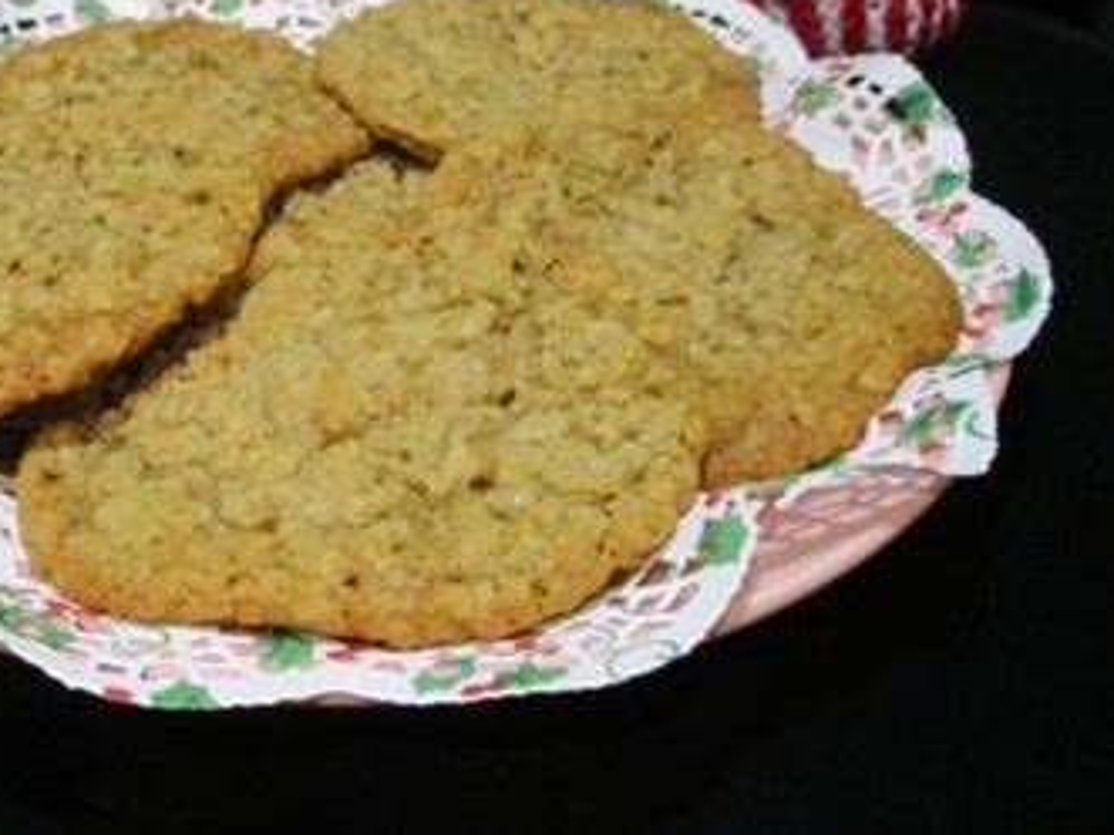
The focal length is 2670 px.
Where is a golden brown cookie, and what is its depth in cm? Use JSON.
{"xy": [375, 439], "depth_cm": 40.6}
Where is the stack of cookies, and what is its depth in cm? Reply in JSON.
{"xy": [365, 304], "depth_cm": 42.7}
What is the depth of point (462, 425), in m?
0.406
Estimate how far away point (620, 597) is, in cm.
39.1
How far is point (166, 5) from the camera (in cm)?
50.7
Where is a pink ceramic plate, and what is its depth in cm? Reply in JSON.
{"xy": [779, 547], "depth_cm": 40.2}
